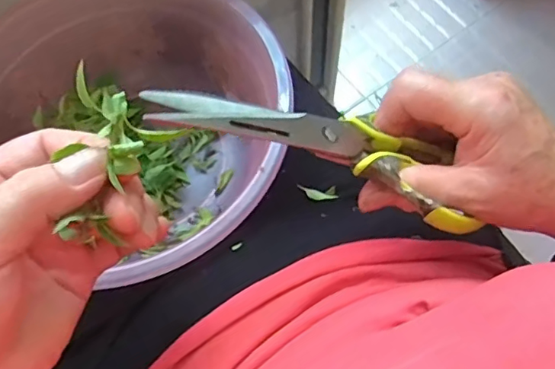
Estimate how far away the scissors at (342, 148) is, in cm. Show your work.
Edges: (138, 94), (481, 222)
Physical size parallel to the image plane ≈ 17.7 cm
Size in pixels = √((481 − 138)² + (222 − 94)²) = 366 px
Focal length ≈ 540 px
Depth = focal length × physical size ÷ size in pixels = 540 × 17.7 ÷ 366 = 26.1 cm
